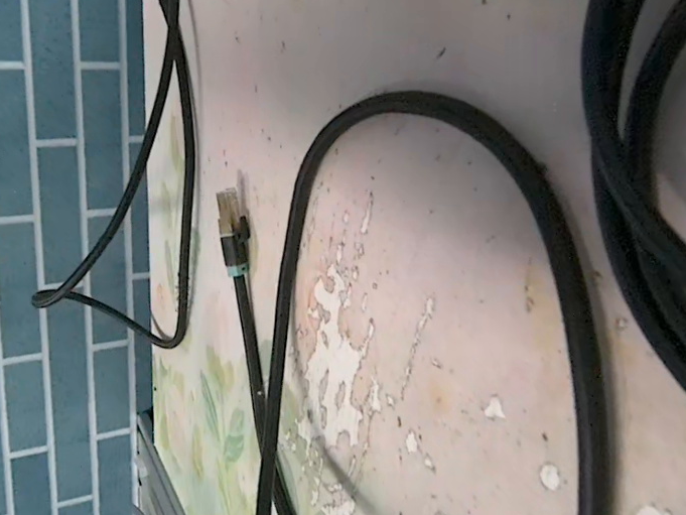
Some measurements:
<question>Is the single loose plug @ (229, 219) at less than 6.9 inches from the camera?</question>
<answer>nope</answer>
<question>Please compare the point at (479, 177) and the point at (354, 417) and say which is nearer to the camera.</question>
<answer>point at (479, 177)</answer>
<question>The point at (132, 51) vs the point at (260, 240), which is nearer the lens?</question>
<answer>point at (260, 240)</answer>
